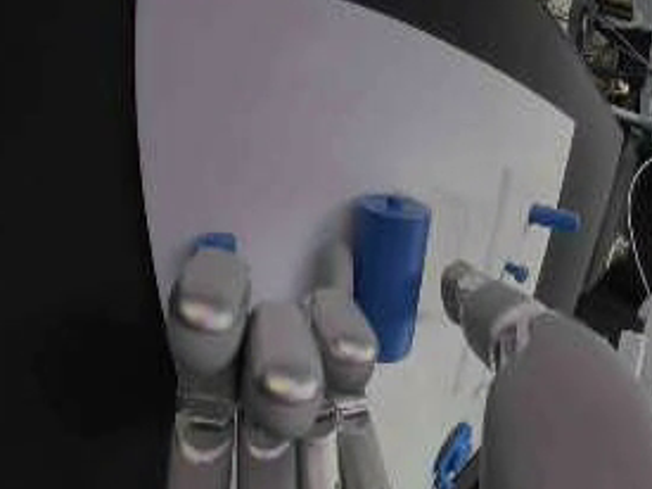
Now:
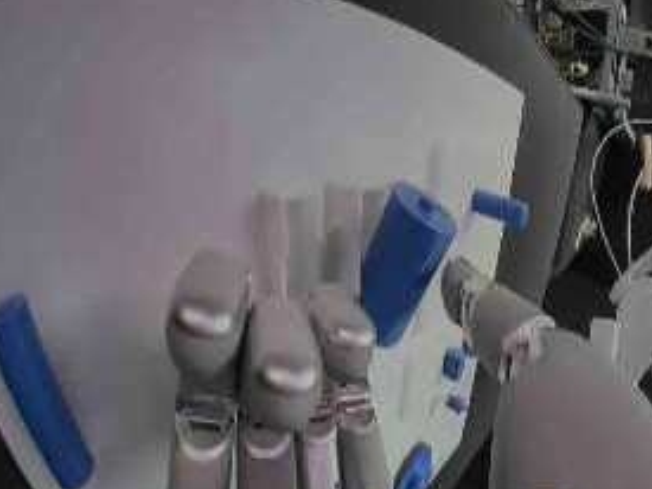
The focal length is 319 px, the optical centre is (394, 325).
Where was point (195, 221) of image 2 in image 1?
[343, 197]
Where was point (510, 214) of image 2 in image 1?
[559, 223]
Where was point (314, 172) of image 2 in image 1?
[423, 173]
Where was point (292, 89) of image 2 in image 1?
[416, 107]
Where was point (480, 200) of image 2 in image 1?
[534, 211]
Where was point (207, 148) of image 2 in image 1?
[358, 142]
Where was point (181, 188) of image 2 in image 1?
[337, 169]
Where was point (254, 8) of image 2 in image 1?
[397, 41]
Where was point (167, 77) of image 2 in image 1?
[337, 82]
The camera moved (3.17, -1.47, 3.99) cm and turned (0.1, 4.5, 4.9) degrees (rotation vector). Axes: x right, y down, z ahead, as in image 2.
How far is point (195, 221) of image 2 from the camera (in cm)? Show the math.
Same point in image 1: (343, 197)
Lens distortion: too large to triangulate
Depth ≈ 9.6 cm
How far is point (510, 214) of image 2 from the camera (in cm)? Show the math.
Same point in image 1: (559, 223)
Lens distortion: too large to triangulate
Depth ≈ 21.6 cm
